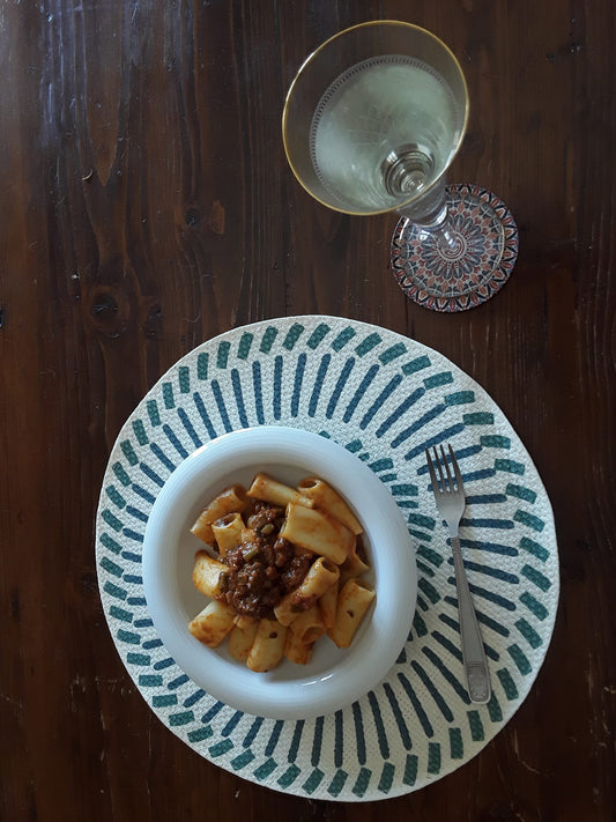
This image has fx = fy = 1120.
distance from camera to the silver fork:
84.4 centimeters
the white bowl depth:
86.8 centimeters
pixel (135, 474) depth value:
93.4 centimeters
